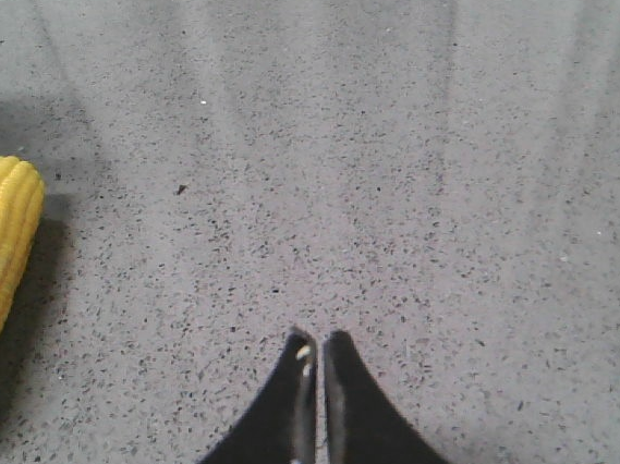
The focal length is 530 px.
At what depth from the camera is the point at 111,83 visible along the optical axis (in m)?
0.404

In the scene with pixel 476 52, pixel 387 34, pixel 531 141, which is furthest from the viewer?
pixel 387 34

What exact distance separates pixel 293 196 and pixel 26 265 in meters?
0.138

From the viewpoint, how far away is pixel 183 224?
28.1 cm

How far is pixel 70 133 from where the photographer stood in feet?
1.168

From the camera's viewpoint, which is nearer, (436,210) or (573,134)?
(436,210)

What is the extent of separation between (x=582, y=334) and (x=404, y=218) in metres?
0.096

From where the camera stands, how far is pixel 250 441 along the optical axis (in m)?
0.074

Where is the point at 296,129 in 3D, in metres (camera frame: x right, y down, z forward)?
(-0.008, -0.066, 0.339)

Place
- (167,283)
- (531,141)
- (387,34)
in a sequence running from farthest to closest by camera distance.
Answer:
(387,34) > (531,141) > (167,283)

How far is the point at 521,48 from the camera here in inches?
15.53

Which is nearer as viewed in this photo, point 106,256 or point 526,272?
point 526,272

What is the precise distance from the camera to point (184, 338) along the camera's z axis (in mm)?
228

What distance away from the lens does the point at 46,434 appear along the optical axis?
0.663 feet

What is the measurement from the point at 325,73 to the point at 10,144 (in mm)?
218

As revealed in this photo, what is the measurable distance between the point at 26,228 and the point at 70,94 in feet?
0.577

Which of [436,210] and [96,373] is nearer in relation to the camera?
[96,373]

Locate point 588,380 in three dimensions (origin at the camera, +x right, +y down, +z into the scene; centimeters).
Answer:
(10.3, 5.5, 19.9)

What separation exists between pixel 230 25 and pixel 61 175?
0.720 ft

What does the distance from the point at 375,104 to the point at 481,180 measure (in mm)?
100

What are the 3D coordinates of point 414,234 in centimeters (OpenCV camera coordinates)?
(5.2, 0.1, 26.2)

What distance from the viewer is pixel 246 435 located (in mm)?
76

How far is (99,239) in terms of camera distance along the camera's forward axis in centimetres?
27.8
